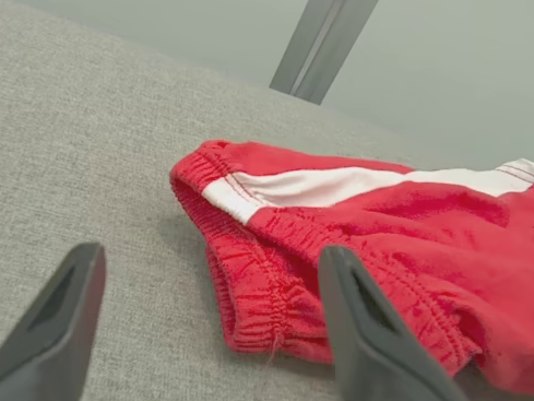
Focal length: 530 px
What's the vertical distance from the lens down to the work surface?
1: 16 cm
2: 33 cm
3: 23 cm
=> 1
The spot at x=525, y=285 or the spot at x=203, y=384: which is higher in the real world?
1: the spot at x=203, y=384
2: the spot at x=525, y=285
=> 2
